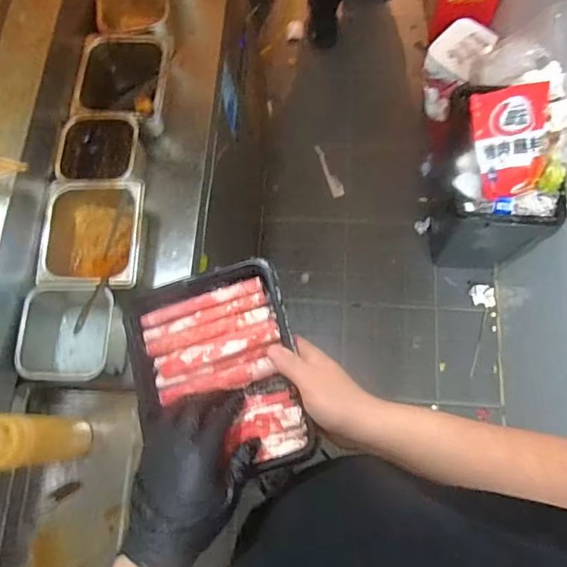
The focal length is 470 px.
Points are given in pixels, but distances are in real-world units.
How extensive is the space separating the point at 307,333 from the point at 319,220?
0.372m

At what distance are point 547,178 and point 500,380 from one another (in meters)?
0.623

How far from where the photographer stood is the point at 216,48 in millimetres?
924

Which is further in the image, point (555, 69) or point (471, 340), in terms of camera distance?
point (471, 340)

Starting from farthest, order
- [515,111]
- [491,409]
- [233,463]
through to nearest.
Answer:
1. [491,409]
2. [515,111]
3. [233,463]

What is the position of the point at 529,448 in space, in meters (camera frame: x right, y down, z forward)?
(0.208, 0.139, 0.399)

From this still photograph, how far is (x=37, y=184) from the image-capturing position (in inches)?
29.05

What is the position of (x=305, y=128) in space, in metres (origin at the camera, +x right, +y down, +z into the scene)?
(0.081, -0.562, 1.714)

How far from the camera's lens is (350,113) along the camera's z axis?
170.7cm

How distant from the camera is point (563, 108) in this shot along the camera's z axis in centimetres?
105.5

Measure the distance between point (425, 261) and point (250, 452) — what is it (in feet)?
3.865

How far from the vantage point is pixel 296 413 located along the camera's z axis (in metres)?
0.462

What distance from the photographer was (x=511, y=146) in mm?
1047

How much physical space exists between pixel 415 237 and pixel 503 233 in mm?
256

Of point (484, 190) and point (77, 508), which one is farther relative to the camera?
point (484, 190)

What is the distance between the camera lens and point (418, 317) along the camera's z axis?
148.6 centimetres

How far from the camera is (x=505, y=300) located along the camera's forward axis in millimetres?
1436

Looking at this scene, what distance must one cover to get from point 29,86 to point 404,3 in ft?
5.106

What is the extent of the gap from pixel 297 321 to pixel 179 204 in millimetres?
743

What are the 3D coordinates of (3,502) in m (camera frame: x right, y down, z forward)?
(-0.419, 0.329, 0.712)

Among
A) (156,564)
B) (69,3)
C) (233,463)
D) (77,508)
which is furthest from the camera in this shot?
(69,3)

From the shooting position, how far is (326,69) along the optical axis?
5.656 ft

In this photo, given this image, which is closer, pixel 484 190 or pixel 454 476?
pixel 454 476
